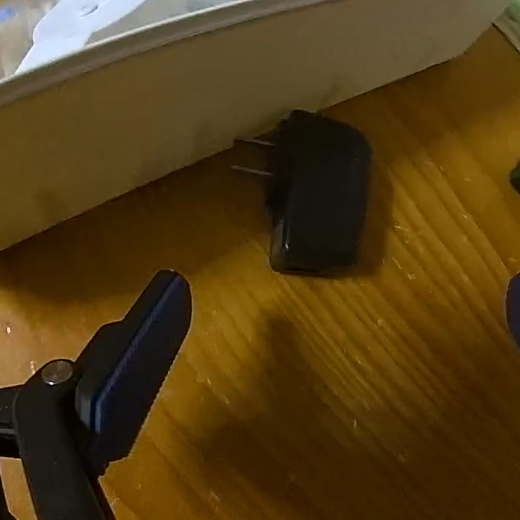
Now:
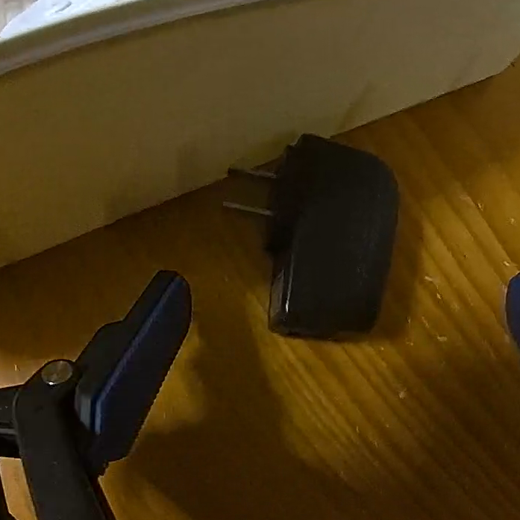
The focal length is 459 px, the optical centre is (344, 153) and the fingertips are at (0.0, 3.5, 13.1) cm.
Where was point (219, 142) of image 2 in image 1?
[229, 117]
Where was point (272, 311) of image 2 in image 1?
[273, 253]
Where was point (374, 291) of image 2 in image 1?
[353, 238]
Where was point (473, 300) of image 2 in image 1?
[436, 245]
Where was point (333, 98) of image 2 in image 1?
[318, 81]
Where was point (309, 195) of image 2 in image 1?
[298, 163]
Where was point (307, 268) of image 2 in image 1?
[299, 223]
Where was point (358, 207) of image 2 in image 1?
[339, 167]
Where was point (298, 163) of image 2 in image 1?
[289, 138]
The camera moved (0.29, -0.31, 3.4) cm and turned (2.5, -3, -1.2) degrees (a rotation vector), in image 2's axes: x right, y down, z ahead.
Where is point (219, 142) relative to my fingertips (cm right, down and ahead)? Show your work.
Match in image 1: (229, 117)
Lens distortion: small
With the camera's turn undone = (229, 117) rotated by (-2.5, 3, 1.2) degrees = (255, 135)
Disparity in x = 255 - 219 = 36 px
Pixels from centre = 255 - 344 = -89 px
Depth = (focal length · move right - pixels from centre · move ahead) / disparity = (459 · 0.29 - (-89) · 3.4) / 36 = (133.11 - (-302.6)) / 36 = 435.71 / 36 = 12.1 cm
Right of the camera = (x - centre x) · depth / focal length = (219 - 344) · 12.1 / 459 = -3.3 cm
Down from the camera = (y - centre y) · depth / focal length = (142 - 153) · 12.1 / 459 = -0.3 cm
Offset = (right, down, depth) - fingertips = (-3.3, -0.3, 12.1) - (0.0, 3.5, 13.1) = (-3.3, -3.8, -1.0) cm
Would closing now pinch that exact spot? no
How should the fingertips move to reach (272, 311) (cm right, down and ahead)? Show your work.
Match in image 1: (273, 253)
Lens distortion: too large to triangulate
Estimated depth ≈ 12.0 cm
Right of the camera ≈ -2.0 cm
Down from the camera ≈ 4.4 cm
Offset = (right, down, depth) - fingertips = (-2.0, 4.4, 12.0) - (0.0, 3.5, 13.1) = (-2.0, 0.9, -1.1) cm
Would closing now pinch that exact spot? yes
